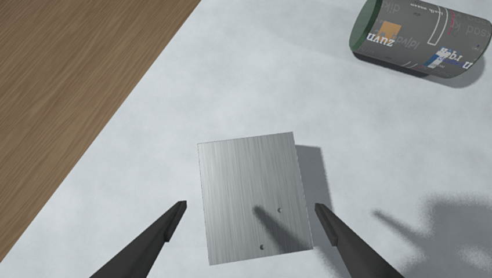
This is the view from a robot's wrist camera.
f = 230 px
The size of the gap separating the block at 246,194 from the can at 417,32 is 13.6 cm.
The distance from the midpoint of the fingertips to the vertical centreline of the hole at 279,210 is 3.0 cm.
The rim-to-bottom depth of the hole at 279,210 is 0.3 cm.
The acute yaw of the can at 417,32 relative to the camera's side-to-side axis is 18 degrees.
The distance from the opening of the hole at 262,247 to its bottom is 0.4 cm.
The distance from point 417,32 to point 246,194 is 23.8 cm.
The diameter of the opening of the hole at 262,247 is 0.4 cm.
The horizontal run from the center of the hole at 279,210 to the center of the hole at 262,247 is 3.3 cm.
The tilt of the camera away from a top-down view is 12 degrees.
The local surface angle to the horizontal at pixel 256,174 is 0 degrees.
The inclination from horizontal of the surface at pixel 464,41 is 29 degrees.
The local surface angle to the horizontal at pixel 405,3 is 7 degrees.
